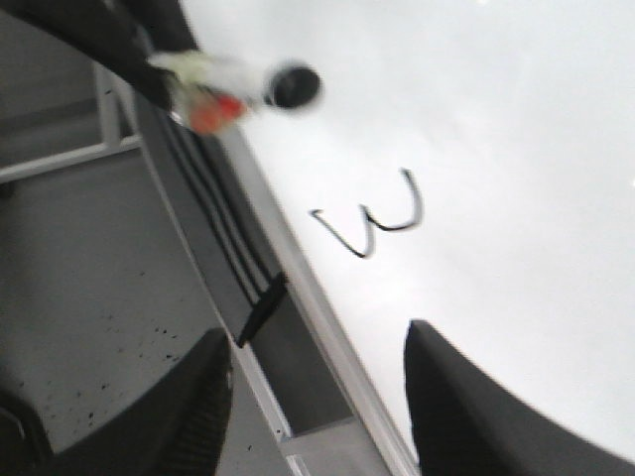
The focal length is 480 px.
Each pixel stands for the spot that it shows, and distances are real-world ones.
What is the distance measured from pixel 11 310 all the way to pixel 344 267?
98.4cm

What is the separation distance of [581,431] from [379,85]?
0.215 m

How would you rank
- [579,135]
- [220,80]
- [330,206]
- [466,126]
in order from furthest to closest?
[330,206] → [466,126] → [579,135] → [220,80]

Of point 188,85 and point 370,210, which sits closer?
point 188,85

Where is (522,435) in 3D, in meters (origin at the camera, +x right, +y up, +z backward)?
(0.028, -0.029, -0.068)

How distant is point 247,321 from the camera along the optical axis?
22.83 inches

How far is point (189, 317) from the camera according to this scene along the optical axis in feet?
3.700

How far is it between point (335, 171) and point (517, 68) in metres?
0.120

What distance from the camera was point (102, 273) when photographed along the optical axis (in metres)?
1.116

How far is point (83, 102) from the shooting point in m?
1.144

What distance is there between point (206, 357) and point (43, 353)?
3.581 ft

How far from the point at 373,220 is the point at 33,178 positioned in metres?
1.127

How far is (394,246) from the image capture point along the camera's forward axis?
294mm

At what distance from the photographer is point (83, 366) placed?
101.8 cm

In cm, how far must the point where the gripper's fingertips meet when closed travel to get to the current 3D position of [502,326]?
17.4

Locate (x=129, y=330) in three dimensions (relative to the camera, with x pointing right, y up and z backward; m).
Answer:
(-0.423, -0.227, -1.077)

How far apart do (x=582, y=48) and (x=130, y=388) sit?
104.1cm

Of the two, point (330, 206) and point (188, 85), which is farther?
point (330, 206)

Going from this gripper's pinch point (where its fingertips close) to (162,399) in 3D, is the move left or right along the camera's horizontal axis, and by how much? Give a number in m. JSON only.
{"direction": "left", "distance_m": 0.027}

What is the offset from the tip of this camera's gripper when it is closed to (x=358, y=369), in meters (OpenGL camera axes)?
(0.023, -0.059, -0.195)

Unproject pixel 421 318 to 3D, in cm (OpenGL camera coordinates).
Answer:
(5.9, -5.4, -28.7)

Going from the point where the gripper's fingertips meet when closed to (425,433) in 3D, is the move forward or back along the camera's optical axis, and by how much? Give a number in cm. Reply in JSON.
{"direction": "back", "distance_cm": 1.8}

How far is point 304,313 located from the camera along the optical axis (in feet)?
1.131

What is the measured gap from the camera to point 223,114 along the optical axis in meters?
0.187

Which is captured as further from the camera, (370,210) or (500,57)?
(370,210)

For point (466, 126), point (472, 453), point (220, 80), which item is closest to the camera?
point (472, 453)

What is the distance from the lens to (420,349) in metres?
0.099
